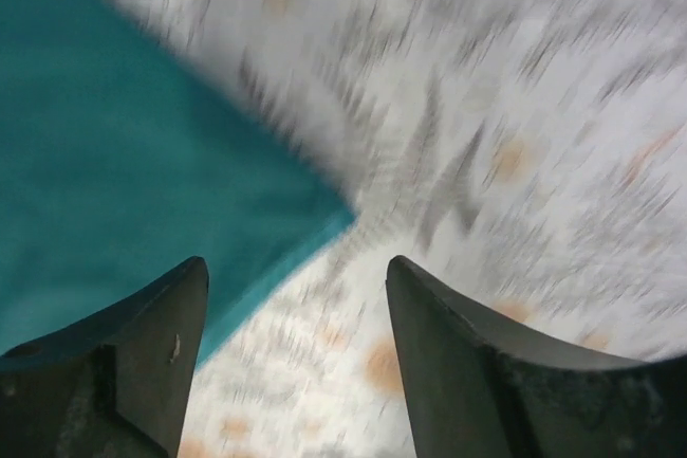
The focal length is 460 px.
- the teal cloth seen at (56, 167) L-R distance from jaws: 0.111 m left
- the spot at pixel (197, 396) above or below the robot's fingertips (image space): below
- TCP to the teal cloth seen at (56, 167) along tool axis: 0.066 m
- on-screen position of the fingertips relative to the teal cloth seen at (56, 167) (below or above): below
